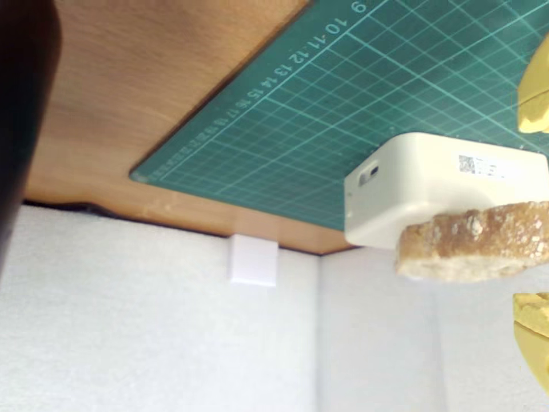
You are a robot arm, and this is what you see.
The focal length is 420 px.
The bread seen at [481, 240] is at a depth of 26.1 centimetres.
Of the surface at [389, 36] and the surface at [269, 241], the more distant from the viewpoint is the surface at [269, 241].
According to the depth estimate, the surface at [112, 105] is 30.4 centimetres from the camera.
